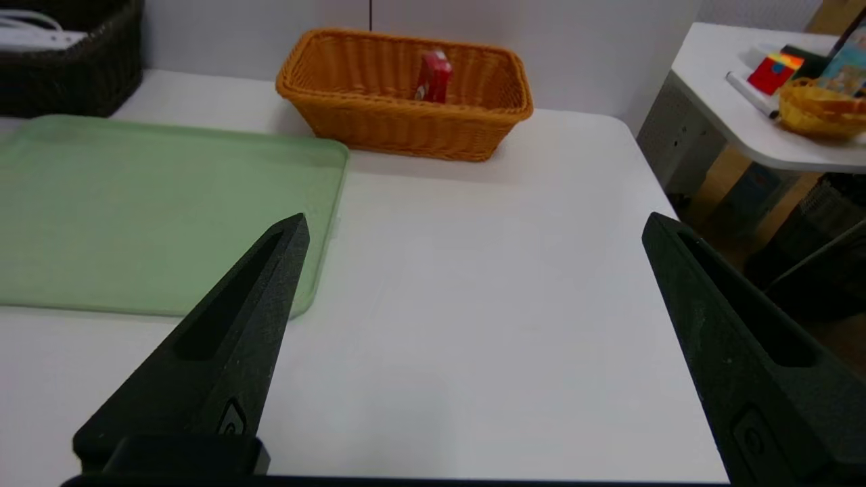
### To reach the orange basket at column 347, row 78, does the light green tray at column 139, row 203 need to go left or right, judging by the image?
right

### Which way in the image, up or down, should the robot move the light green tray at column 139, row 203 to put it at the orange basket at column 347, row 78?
up

